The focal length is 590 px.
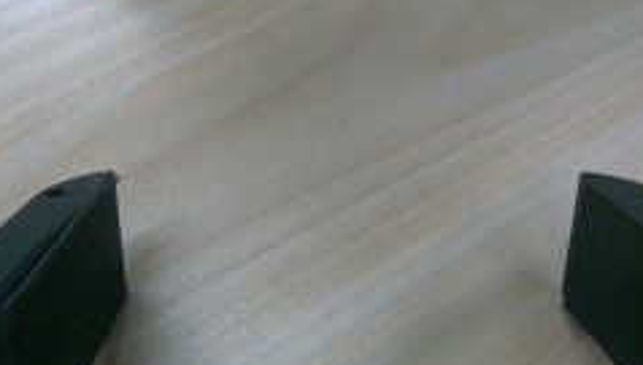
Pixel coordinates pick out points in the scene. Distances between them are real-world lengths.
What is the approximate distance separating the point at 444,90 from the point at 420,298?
4.9 centimetres

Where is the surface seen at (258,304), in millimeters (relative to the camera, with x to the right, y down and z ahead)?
(-12, 22, 109)

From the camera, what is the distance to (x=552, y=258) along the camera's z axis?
117 mm

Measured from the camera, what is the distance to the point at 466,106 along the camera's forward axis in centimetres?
13.2

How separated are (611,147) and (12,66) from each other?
135 mm

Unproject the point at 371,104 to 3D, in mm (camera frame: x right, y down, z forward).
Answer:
(11, -18, 131)

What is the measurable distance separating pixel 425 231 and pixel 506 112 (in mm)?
36

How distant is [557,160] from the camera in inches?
5.01

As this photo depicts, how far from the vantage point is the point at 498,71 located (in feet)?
0.45

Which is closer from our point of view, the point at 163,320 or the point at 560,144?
the point at 163,320

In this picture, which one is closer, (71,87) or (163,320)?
(163,320)

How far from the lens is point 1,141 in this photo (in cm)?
12.1

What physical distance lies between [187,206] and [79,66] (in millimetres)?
44

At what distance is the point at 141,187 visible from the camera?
0.12m

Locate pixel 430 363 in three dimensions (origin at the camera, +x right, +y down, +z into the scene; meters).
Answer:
(0.019, 0.032, 0.107)

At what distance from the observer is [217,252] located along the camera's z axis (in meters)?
0.11

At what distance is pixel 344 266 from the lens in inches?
4.48

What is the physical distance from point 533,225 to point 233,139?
0.06 m

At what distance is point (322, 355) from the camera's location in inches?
4.17

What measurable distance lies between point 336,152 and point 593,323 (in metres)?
0.06
